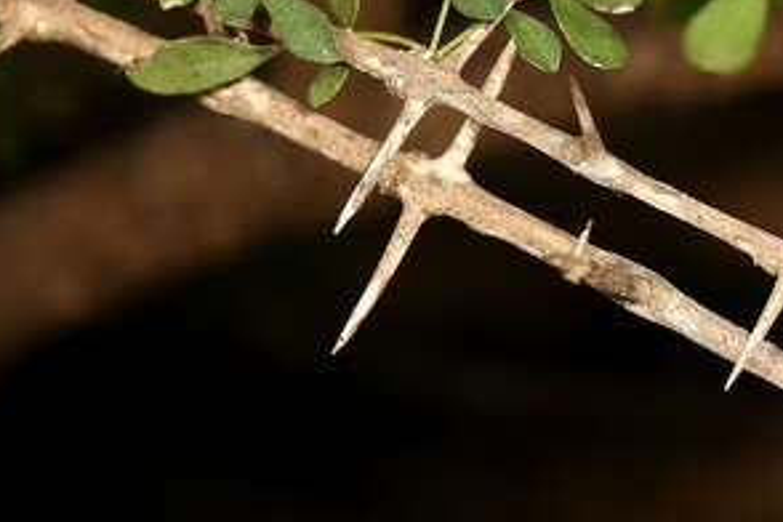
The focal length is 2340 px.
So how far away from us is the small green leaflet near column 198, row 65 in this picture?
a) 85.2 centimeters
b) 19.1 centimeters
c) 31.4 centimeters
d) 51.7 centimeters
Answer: b
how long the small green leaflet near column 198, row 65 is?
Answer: 1.2 centimeters
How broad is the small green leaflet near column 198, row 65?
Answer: 0.4 centimeters
